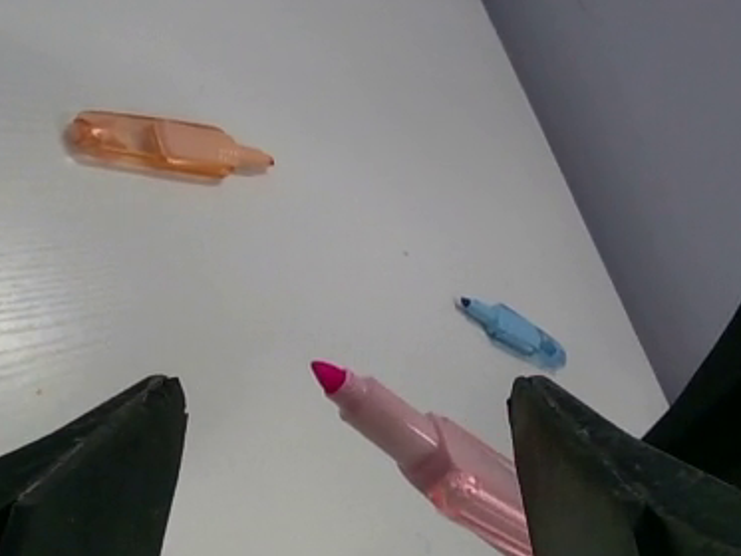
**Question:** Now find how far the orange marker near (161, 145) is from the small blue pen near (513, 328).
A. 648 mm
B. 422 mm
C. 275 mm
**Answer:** C

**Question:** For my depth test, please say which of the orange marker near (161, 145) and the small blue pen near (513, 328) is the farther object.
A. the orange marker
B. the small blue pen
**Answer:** B

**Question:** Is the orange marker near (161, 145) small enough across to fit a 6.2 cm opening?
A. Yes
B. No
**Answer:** A

